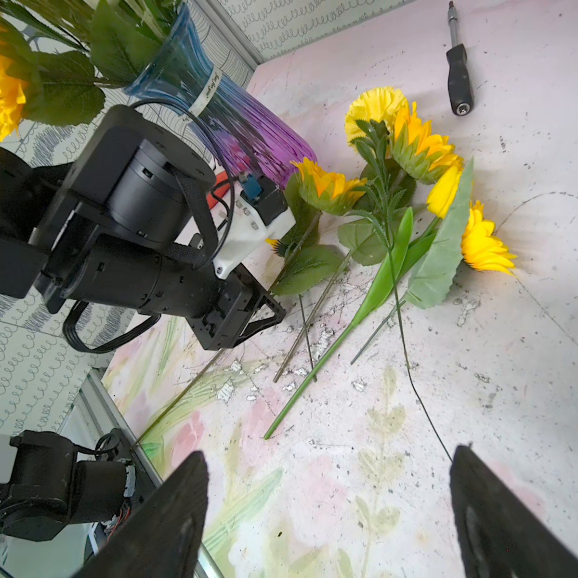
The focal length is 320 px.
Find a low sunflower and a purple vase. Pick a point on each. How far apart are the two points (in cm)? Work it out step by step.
Low sunflower: at (334, 193), depth ≈ 31.2 cm
Purple vase: at (259, 145), depth ≈ 38.2 cm
Gap in the image plane ≈ 11.1 cm
Depth gap = 38.2 - 31.2 = 7.0 cm
Distance = sqrt(gap in the image plane^2 + depth gap^2) = sqrt(11.1^2 + 7.0^2) = 13.1 cm
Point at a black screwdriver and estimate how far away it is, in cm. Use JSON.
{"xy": [459, 79], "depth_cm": 33.6}
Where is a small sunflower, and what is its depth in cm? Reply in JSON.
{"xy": [488, 256], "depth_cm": 23.6}
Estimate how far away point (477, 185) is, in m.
0.302
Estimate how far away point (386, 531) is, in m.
0.241
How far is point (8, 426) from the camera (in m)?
0.578
